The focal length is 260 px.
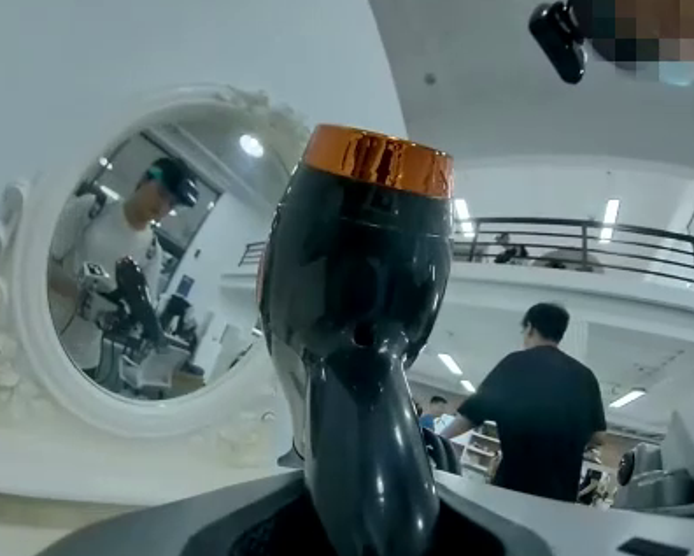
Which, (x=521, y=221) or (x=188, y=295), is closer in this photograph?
(x=188, y=295)

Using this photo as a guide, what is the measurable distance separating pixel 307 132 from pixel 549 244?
3.115 m

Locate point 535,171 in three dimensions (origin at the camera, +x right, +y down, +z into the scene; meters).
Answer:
(2.638, -1.654, 3.332)

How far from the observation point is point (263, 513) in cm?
5.6

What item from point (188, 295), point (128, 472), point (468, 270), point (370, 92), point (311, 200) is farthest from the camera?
point (468, 270)

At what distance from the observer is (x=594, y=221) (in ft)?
7.777

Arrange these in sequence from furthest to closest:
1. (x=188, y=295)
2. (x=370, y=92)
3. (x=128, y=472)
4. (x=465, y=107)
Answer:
(x=465, y=107), (x=370, y=92), (x=188, y=295), (x=128, y=472)

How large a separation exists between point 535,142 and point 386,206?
4.329m

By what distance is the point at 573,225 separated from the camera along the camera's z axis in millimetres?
2504

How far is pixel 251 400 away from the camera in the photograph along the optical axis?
1.641 feet

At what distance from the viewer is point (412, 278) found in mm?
94

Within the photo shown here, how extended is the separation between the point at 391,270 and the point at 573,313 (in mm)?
2716

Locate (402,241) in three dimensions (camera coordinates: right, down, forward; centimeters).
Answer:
(1.9, -1.3, 9.2)

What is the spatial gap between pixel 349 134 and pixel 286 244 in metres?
0.045

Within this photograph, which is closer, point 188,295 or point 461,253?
point 188,295

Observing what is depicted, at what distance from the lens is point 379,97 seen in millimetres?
868

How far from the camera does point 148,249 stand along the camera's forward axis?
40.1cm

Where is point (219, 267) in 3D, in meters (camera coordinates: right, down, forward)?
(-0.251, -0.027, 0.509)

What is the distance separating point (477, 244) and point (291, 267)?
331.7cm

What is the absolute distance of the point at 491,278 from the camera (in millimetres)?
2478

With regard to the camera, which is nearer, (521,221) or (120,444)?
(120,444)

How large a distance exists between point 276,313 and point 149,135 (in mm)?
480

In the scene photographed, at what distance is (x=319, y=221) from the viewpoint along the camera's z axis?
94 millimetres
